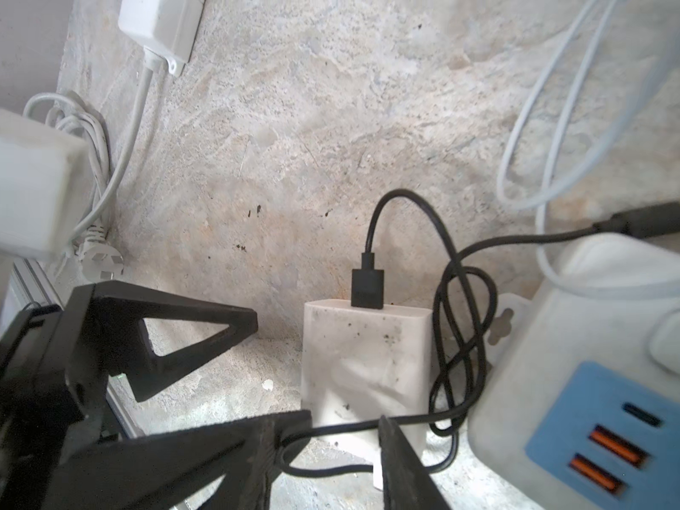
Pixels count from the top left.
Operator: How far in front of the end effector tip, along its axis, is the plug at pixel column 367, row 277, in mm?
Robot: 49 mm.
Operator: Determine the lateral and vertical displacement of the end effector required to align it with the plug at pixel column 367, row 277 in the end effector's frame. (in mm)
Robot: 20 mm to the right / 30 mm up.
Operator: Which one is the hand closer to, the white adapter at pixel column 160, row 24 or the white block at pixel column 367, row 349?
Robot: The white block.
